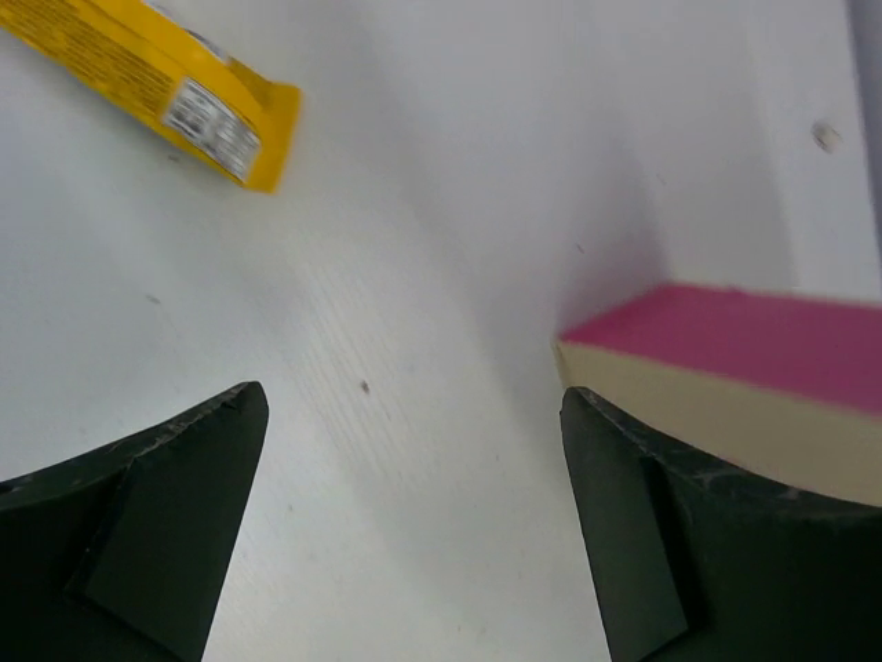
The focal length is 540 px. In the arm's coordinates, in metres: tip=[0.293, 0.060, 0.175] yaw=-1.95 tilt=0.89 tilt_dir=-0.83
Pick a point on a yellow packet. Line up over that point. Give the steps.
Yellow packet: pixel (155, 68)
Where the gripper would land: (284, 338)
Gap right in the picture: about -0.057 m
Gap up in the picture: about 0.117 m
Picture right, in the arm's axes = (cos(yaw), sin(yaw)) = (cos(-1.95), sin(-1.95)) = (-0.370, -0.929)
Picture up, in the arm's axes = (-sin(yaw), cos(yaw)) = (0.929, -0.370)
Move = gap right * picture right + gap up * picture up = -0.057 * (-0.370, -0.929) + 0.117 * (0.929, -0.370) = (0.130, 0.010) m
Target = tip + move = (0.293, 0.060) + (0.130, 0.010) = (0.423, 0.070) m
Distance to move = sqrt(0.130^2 + 0.010^2) = 0.130 m
Already lined up (within 0.02 m)? 0.130 >= 0.02, so no
